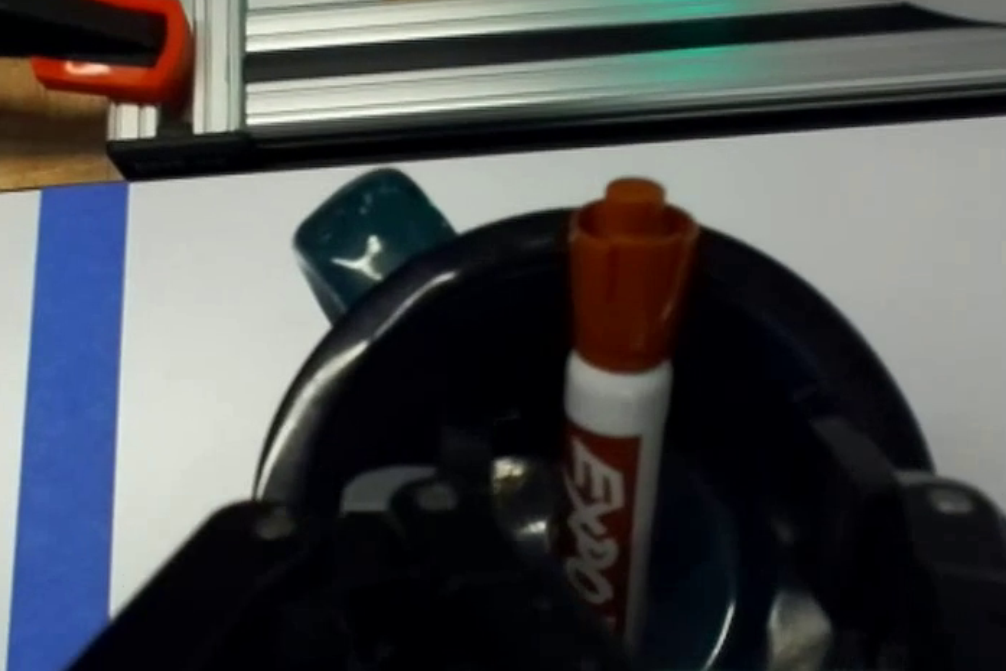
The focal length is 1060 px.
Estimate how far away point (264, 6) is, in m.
0.289
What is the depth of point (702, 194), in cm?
27.0
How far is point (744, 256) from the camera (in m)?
0.167
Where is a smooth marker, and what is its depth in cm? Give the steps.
Pixel: (632, 233)
Edge pixels: (564, 403), (666, 417)
Apparent size = sqrt((666 - 564)^2 + (417 - 403)^2) = 103 px
Real size: about 1.6 cm
Depth = focal length * real size / apparent size = 1060 * 1.6 / 103 = 16.5 cm
